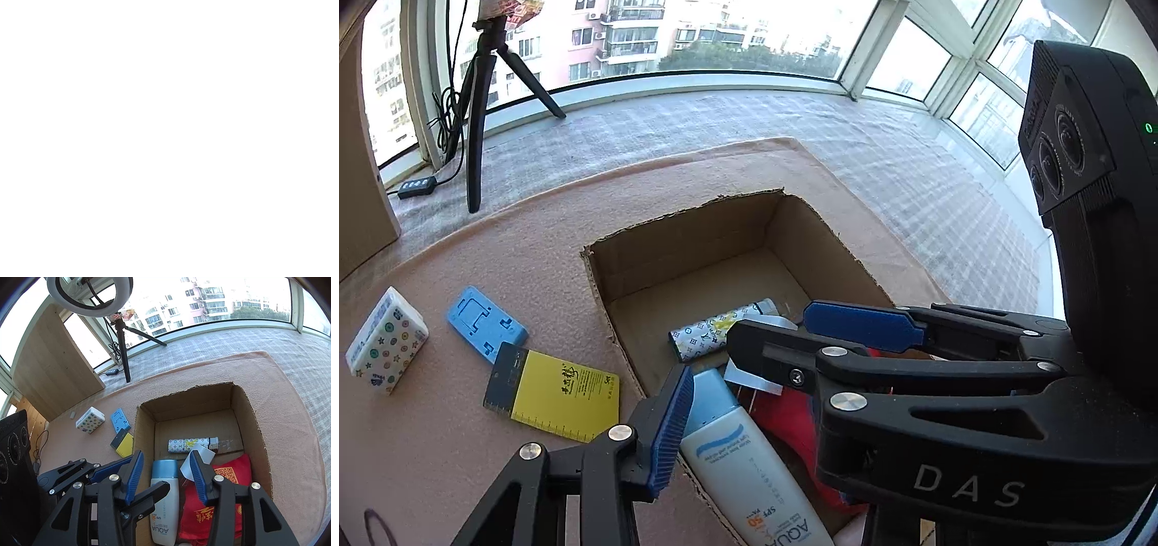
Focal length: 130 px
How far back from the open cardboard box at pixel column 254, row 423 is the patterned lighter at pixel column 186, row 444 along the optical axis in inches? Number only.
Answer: 2.5
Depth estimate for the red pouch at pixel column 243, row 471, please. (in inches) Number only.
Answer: 5.2
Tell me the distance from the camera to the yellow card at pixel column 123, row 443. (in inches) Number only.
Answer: 10.1
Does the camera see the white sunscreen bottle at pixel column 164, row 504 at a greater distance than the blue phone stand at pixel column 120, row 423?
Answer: nope
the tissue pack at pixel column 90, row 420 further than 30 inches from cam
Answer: nope
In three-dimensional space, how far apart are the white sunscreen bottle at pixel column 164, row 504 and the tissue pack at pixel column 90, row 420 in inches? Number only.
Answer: 10.6
